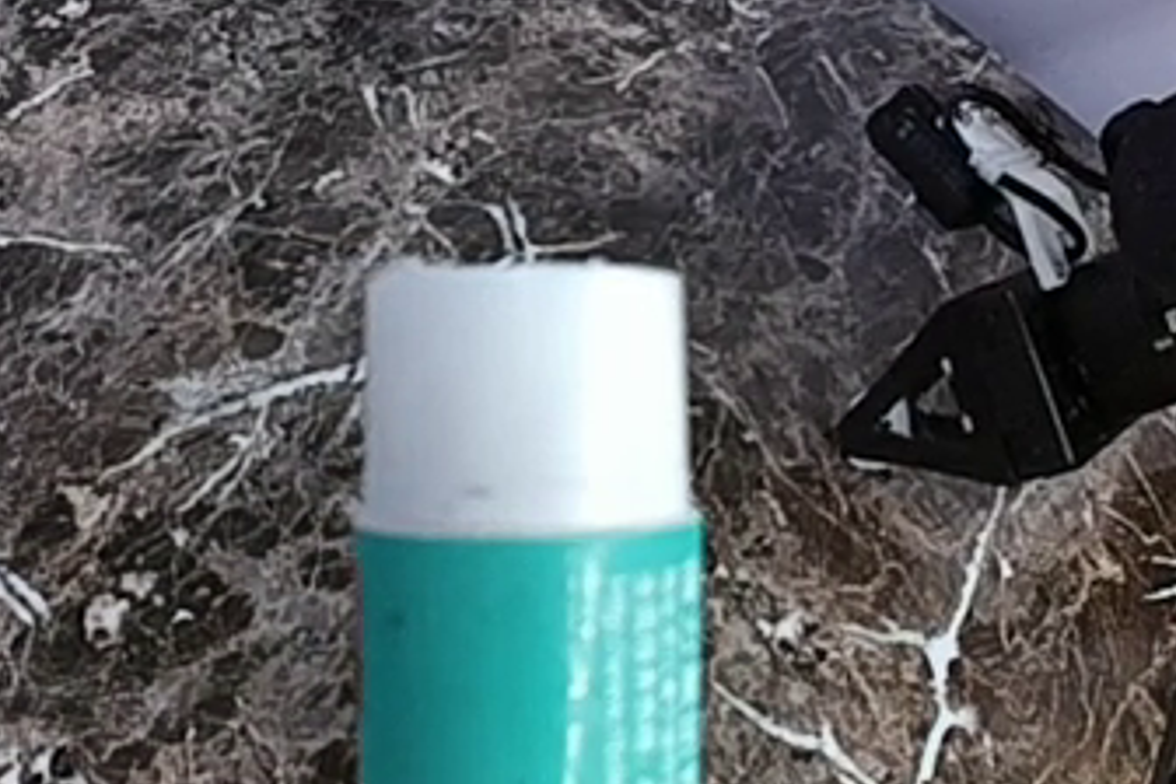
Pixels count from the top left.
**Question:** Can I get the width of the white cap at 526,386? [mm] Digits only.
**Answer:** 21

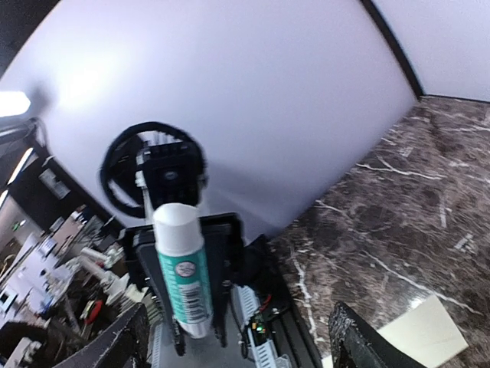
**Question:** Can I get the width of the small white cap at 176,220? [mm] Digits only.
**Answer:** 22

